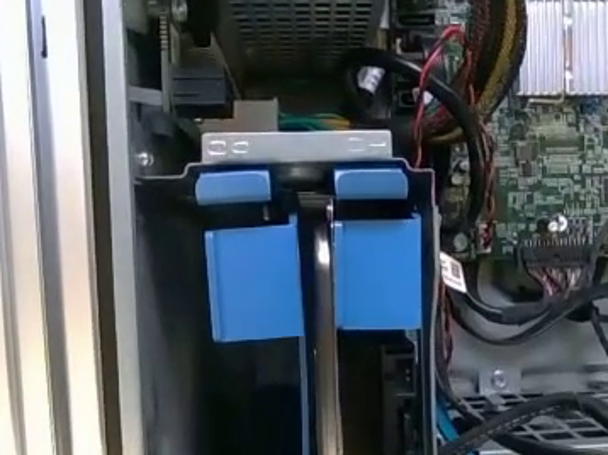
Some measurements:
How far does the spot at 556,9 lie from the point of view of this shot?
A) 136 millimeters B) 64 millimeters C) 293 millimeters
C
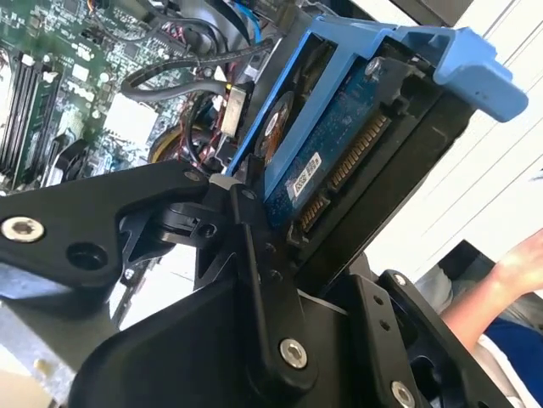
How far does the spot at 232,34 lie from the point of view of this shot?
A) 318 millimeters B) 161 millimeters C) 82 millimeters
A
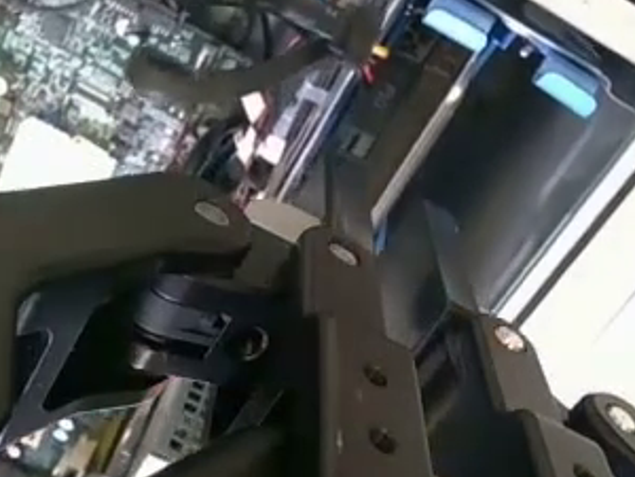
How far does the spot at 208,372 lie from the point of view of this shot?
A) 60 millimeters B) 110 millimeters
B
